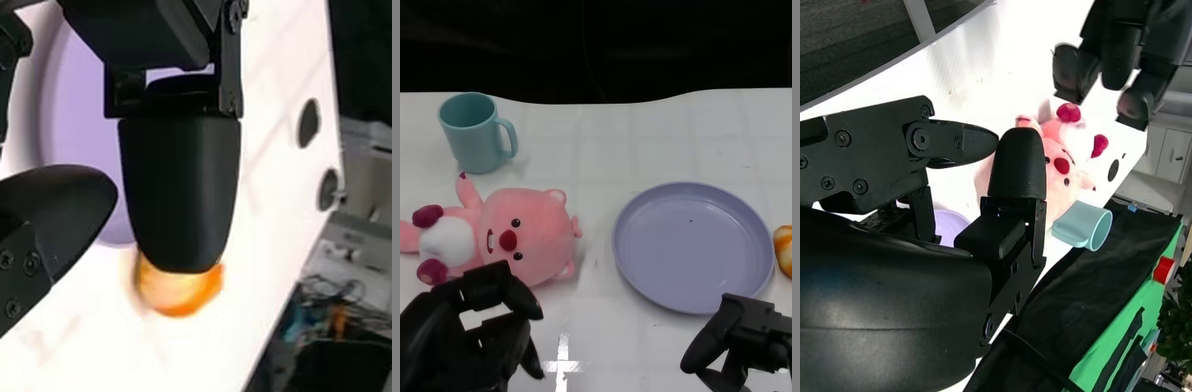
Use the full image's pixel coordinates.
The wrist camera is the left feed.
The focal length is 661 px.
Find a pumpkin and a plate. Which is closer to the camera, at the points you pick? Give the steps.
Pumpkin: pixel (174, 289), depth: about 48.8 cm
Plate: pixel (55, 88), depth: about 35.5 cm
Compare the depths: 35.5 < 48.8
Answer: plate
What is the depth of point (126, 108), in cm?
12.9
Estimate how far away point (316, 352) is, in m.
2.39
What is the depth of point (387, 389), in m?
2.26
